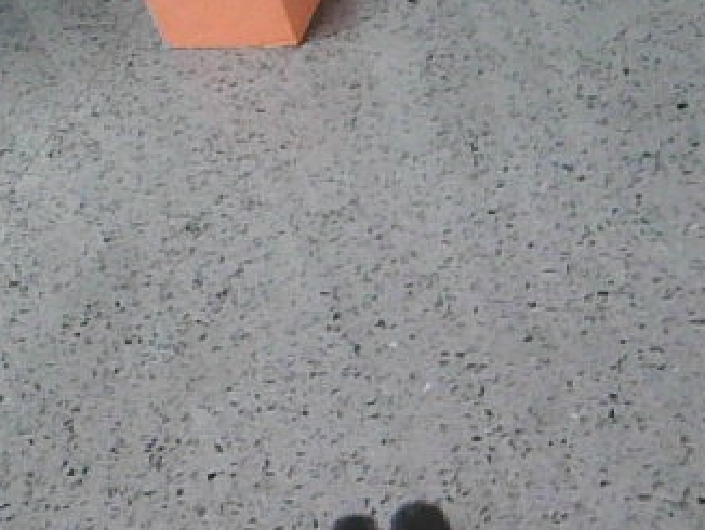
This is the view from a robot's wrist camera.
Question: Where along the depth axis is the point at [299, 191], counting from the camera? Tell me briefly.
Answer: The z-distance from the camera to the point at [299, 191] is 37 centimeters.

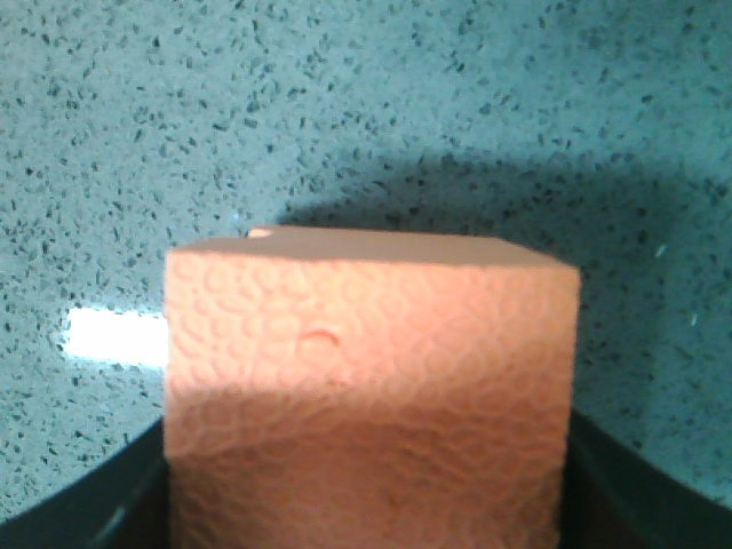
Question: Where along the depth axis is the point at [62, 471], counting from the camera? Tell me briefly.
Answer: The z-distance from the camera to the point at [62, 471] is 16 centimeters.

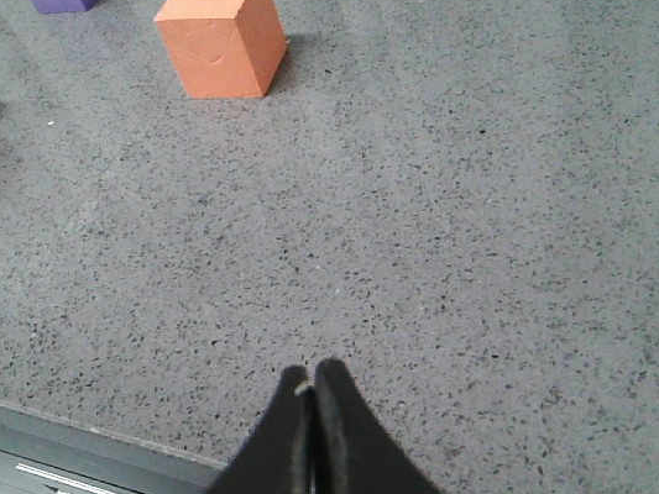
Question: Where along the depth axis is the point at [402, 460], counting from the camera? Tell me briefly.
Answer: The z-distance from the camera to the point at [402, 460] is 8 centimeters.

